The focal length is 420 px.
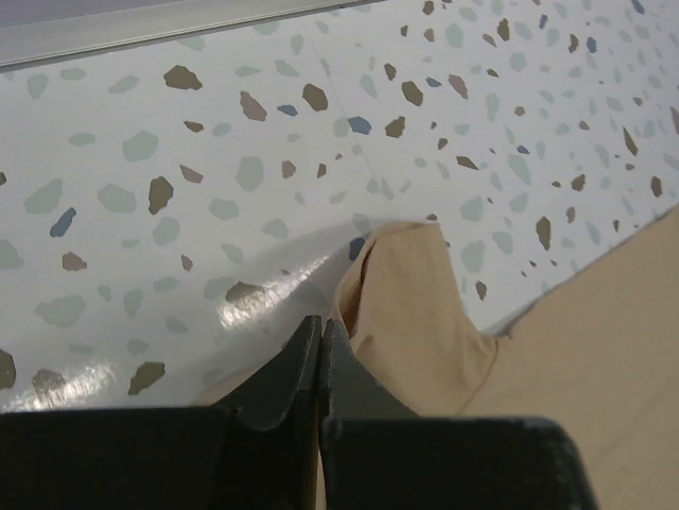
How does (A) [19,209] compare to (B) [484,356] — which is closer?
(A) [19,209]

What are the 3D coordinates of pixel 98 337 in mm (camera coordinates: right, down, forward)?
(-119, 38, 197)

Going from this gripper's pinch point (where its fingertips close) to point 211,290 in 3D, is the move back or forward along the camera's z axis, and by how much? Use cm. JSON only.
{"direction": "forward", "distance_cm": 6.9}

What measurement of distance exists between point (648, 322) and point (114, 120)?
15.63 inches

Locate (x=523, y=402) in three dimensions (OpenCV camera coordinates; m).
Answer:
(0.116, 0.094, 0.270)

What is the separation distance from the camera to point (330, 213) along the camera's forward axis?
0.248m

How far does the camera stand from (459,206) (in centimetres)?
28.0

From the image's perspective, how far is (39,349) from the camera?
0.188 m

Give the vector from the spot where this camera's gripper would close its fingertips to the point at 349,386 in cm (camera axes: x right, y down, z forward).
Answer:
(0.9, 0.2, -6.2)

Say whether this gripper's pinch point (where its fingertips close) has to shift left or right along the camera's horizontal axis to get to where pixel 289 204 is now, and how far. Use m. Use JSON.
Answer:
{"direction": "left", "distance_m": 0.025}

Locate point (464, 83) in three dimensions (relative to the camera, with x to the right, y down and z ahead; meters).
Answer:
(0.086, -0.127, 0.300)

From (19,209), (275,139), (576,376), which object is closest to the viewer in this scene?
(19,209)

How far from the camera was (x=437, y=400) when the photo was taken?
0.245m

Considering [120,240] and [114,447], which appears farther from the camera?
[120,240]

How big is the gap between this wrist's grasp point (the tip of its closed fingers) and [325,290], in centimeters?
9.1

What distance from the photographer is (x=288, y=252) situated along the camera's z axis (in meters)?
0.235

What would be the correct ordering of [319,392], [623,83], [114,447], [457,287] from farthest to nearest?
[623,83]
[457,287]
[319,392]
[114,447]

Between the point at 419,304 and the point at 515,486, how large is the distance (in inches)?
8.55

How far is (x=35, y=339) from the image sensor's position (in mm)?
188

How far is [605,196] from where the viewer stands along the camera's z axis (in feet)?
1.086

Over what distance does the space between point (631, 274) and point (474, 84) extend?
0.640 feet

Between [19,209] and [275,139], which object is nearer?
[19,209]

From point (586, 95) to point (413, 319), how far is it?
0.257m

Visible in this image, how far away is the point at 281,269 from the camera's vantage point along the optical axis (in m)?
0.232

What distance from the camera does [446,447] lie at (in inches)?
1.26

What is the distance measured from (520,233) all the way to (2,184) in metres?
0.305
